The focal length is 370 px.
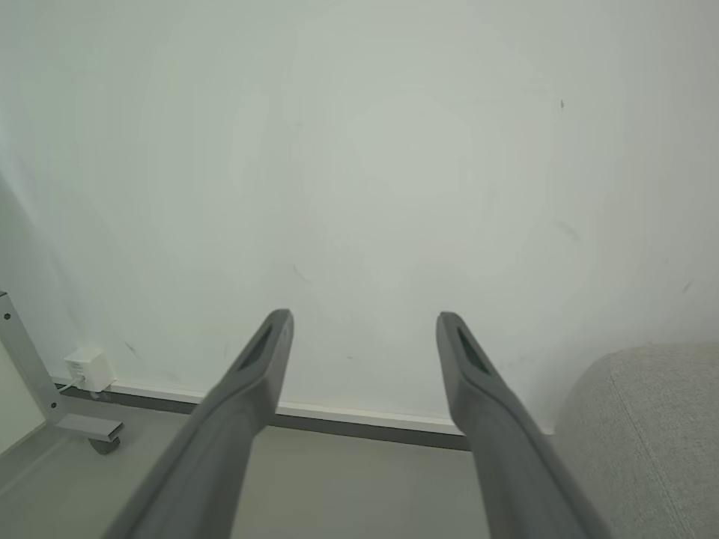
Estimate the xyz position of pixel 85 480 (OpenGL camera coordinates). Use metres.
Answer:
(-0.570, -0.438, -0.709)

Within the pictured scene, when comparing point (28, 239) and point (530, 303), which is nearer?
point (530, 303)

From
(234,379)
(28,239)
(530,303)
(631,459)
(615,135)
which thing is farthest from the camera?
(28,239)

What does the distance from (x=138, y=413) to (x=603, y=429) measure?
1.00 m

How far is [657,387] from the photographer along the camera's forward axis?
0.33 metres

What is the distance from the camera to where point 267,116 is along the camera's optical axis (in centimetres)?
56.4

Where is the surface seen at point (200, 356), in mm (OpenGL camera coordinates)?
(-355, -194, -795)

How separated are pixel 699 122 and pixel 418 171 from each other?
0.34 meters

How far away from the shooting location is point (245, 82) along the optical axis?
21.87 inches

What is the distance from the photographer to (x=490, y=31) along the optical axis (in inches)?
17.67

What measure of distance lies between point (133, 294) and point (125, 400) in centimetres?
33.3

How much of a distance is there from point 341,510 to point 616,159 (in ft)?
2.23

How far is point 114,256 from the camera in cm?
75.5

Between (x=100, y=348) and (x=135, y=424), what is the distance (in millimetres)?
208

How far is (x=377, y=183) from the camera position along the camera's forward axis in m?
0.55

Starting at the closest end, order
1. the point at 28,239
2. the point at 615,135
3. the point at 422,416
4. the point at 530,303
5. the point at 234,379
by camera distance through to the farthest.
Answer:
the point at 234,379
the point at 615,135
the point at 530,303
the point at 422,416
the point at 28,239

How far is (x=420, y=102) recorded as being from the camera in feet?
1.64

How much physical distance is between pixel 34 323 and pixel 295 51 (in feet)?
3.17

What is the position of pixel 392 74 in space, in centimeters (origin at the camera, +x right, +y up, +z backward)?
(4.2, 25.8, -49.7)

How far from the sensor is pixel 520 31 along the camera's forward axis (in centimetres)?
44.1

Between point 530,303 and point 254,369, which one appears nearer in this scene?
point 254,369

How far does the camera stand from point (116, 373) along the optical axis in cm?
90.1

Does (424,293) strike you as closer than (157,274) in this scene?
Yes
